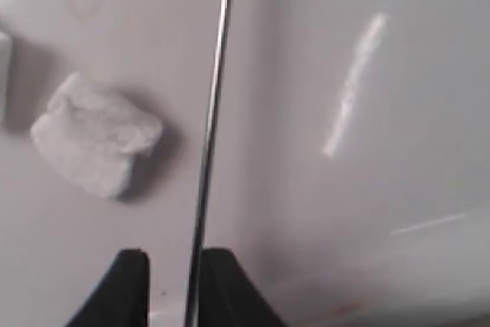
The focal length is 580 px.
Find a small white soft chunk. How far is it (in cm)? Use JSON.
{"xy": [90, 133], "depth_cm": 13.8}
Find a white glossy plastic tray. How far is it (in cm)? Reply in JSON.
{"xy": [387, 199], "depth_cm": 13.5}
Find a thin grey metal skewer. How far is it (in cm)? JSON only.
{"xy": [222, 44], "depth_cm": 13.8}
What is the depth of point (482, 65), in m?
0.129
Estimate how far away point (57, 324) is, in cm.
15.2
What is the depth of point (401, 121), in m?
0.133
